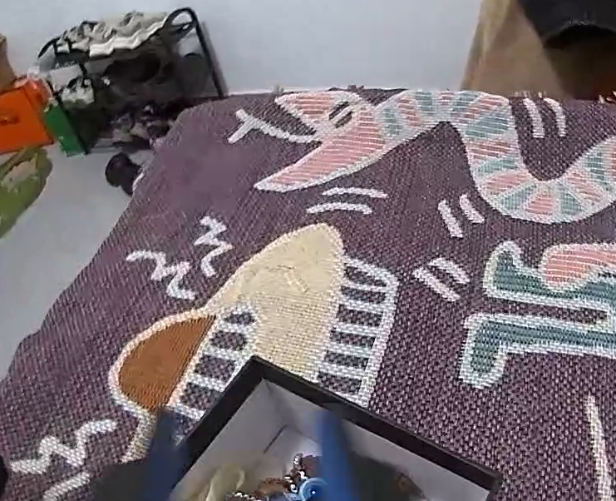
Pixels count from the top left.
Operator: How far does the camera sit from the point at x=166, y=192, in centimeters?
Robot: 36.9
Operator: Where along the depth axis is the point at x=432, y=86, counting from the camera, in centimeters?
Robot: 164.3
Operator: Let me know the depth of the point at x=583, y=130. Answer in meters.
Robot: 0.310
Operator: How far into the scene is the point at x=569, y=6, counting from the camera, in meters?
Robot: 0.405
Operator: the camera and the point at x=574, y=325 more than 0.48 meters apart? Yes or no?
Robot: no
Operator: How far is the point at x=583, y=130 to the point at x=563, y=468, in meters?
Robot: 0.227
